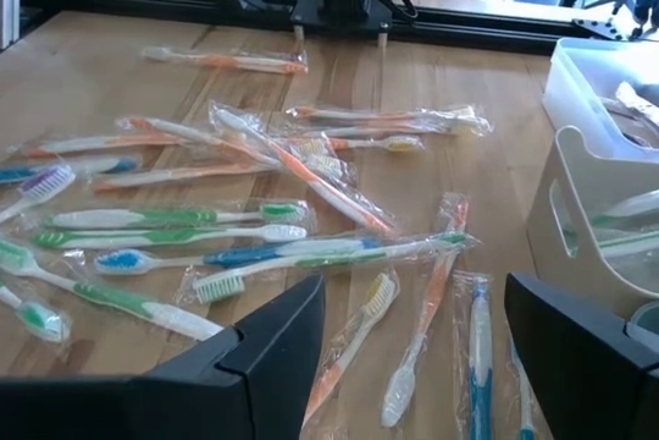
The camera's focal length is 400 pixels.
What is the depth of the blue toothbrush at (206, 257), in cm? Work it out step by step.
True span ≈ 16.8 cm
Opposite edges: (94, 263), (358, 250)
Span in pixels = √((358 - 94)² + (263 - 250)²) = 264 px
Depth = focal length · true span / span in pixels = 400 · 16.8 / 264 = 25.5 cm
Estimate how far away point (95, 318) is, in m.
0.237
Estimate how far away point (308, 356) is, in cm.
8.7
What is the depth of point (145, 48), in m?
0.453
